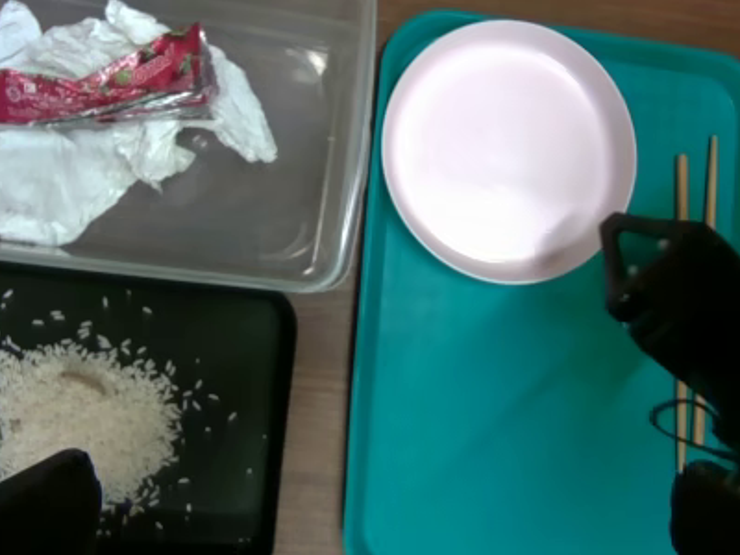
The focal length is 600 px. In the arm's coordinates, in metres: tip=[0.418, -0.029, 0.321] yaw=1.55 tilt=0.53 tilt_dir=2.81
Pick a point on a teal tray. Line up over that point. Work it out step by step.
Teal tray: at (511, 472)
Where the gripper would land: (304, 342)
Error right in the image ≈ 0.151 m
Error up in the image ≈ -0.094 m
Image right, in the arm's axes = (cos(yaw), sin(yaw)) = (cos(1.55), sin(1.55)) = (0.021, 1.000)
Image up, in the arm's axes = (-sin(yaw), cos(yaw)) = (-1.000, 0.021)
Move = error right × image right + error up × image up = 0.151 × (0.021, 1.000) + (-0.094) × (-1.000, 0.021) = (0.097, 0.149) m
Target = tip + move = (0.418, -0.029) + (0.097, 0.149) = (0.515, 0.120) m
Distance to move = √(0.097² + 0.149²) = 0.178 m
Lined up to begin with (within 0.02 m)? 0.178 ≥ 0.02, so no
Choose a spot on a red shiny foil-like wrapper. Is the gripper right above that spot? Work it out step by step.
Red shiny foil-like wrapper: at (158, 84)
Where the gripper would land: (304, 342)
Error right in the image ≈ -0.093 m
Error up in the image ≈ 0.159 m
Image right, in the arm's axes = (cos(yaw), sin(yaw)) = (cos(1.55), sin(1.55)) = (0.021, 1.000)
Image up, in the arm's axes = (-sin(yaw), cos(yaw)) = (-1.000, 0.021)
Move = error right × image right + error up × image up = -0.093 × (0.021, 1.000) + 0.159 × (-1.000, 0.021) = (-0.161, -0.090) m
Target = tip + move = (0.418, -0.029) + (-0.161, -0.090) = (0.257, -0.119) m
Distance to move = √((-0.161)² + (-0.090)²) = 0.184 m
Lined up (within 0.02 m)? 0.184 ≥ 0.02, so no
